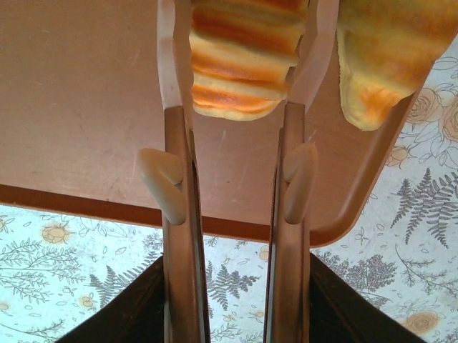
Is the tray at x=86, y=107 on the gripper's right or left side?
left
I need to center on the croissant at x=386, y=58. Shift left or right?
right
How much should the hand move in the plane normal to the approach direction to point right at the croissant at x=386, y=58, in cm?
8.2 to the right, then 6.1 up
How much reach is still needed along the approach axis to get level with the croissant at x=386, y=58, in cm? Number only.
8.9
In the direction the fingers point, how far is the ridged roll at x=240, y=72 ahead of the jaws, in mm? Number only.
83
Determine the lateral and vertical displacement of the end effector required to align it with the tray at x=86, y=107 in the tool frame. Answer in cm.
9.8 to the left, then 2.8 up
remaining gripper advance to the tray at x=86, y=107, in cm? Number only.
11.3
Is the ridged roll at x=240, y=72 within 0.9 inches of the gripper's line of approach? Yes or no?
no
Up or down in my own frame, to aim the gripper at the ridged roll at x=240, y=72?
up
